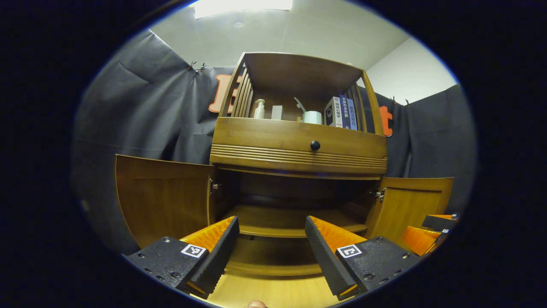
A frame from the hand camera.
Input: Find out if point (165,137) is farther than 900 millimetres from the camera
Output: No
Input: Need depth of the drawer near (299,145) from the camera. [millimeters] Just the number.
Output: 331
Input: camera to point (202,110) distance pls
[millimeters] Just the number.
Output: 786
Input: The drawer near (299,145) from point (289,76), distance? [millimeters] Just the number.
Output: 496
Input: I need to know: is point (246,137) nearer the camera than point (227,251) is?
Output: No
